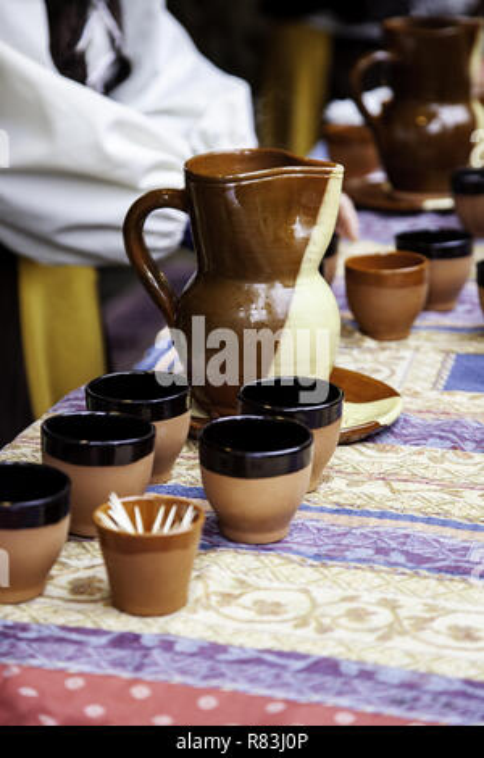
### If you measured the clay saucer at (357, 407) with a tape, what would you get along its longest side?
0.17 m

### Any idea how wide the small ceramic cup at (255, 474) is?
0.07 m

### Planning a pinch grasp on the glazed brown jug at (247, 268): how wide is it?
0.19 m

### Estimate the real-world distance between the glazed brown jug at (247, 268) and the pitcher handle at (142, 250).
0.10 m

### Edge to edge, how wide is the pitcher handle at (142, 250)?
0.05 m

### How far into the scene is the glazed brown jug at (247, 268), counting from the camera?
1.20 m

